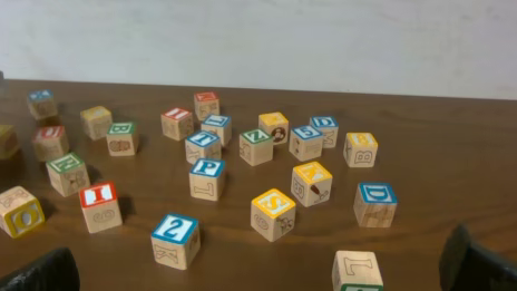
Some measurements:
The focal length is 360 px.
Query: If the yellow-faced cube at 272,206 were nudged slightly leftward in the image, would it get farther sideways from the green-lettered cube at 355,270?
Result: yes
Query: If the green-lettered cube at 355,270 were nudged slightly to the left in the image, would the gap between it and the yellow-faced cube at 272,206 in the photo shrink?
Result: yes
